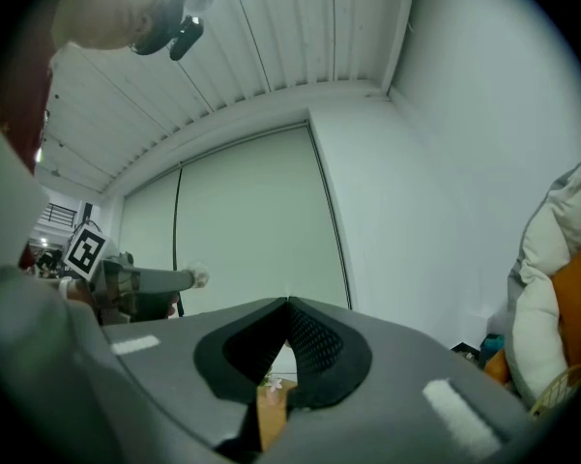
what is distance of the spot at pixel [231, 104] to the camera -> 4.2 feet
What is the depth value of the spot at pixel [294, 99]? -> 4.0 feet
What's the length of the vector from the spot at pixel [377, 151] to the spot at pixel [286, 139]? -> 3.1 feet
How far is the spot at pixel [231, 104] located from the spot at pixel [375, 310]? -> 7.9 feet
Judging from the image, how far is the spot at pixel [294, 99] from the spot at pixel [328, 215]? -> 4.2 feet
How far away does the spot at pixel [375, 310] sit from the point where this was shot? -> 2.7 feet
